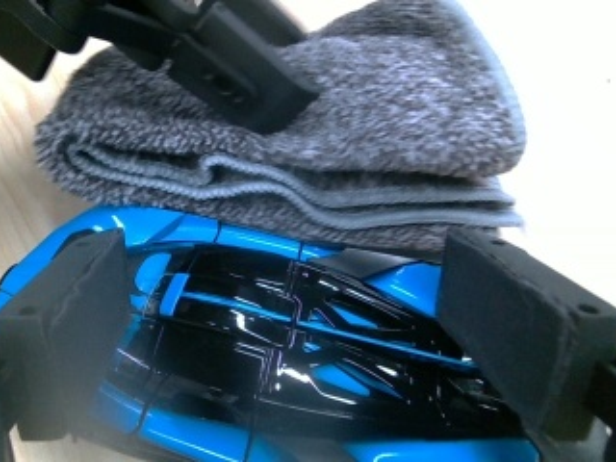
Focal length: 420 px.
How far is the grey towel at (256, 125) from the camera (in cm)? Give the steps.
True span ≈ 13.6 cm
Opposite edges: (41, 125), (522, 125)
Span in pixels = 522 - 41 = 481 px
Distance = focal length × true span / span in pixels = 420 × 13.6 / 481 = 11.9 cm
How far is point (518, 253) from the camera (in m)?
0.07
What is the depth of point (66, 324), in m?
0.07
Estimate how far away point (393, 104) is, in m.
0.12
